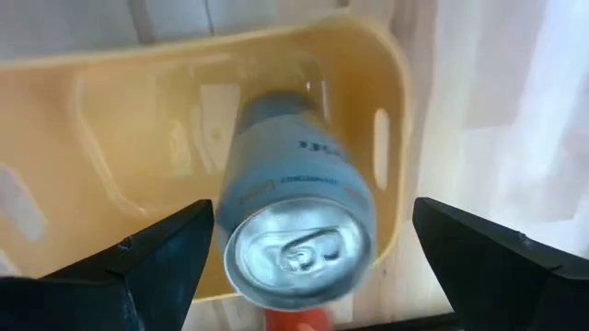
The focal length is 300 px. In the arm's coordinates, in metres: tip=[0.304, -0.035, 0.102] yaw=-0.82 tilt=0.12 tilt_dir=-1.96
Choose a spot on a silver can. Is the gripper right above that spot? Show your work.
Silver can: at (293, 213)
Spot straight below the gripper: (324, 216)
Gap right in the picture: about -0.012 m
Gap up in the picture: about 0.007 m
Picture right, in the arm's axes = (cos(yaw), sin(yaw)) = (cos(-0.82), sin(-0.82)) = (0.682, -0.731)
Picture up, in the arm's axes = (-sin(yaw), cos(yaw)) = (0.731, 0.682)
Move = gap right * picture right + gap up * picture up = -0.012 * (0.682, -0.731) + 0.007 * (0.731, 0.682) = (-0.003, 0.014) m
Goal = tip + move = (0.304, -0.035) + (-0.003, 0.014) = (0.301, -0.021) m
Length of the move = sqrt((-0.003)^2 + 0.014^2) = 0.014 m
Lined up (within 0.02 m)? 0.014 < 0.02, so yes
